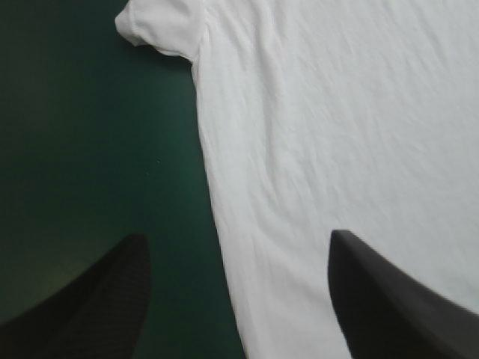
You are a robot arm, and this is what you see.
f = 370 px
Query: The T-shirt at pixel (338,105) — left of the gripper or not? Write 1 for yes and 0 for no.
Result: 0
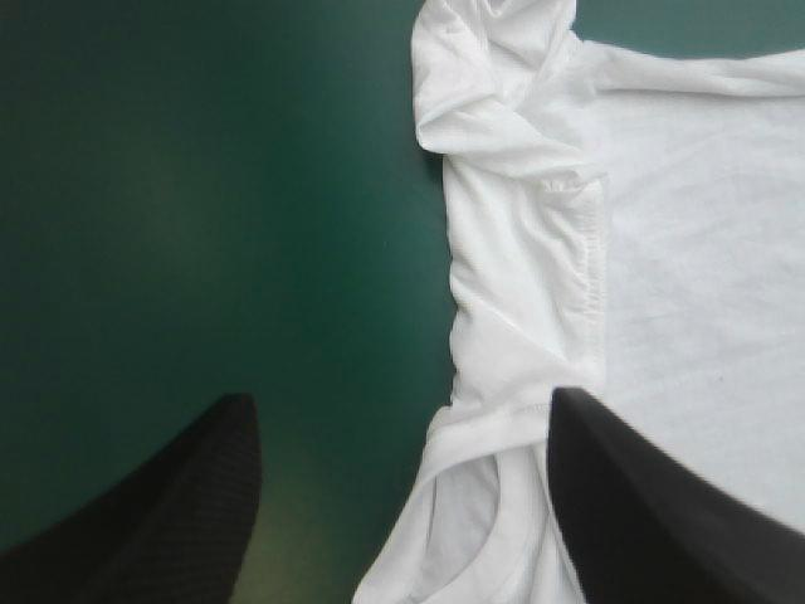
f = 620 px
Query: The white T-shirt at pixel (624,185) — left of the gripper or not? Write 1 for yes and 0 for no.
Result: 0
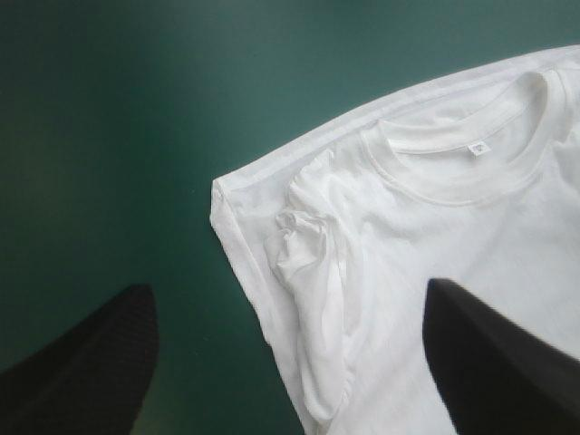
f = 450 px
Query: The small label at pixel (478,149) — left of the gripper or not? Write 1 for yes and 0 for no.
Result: 0
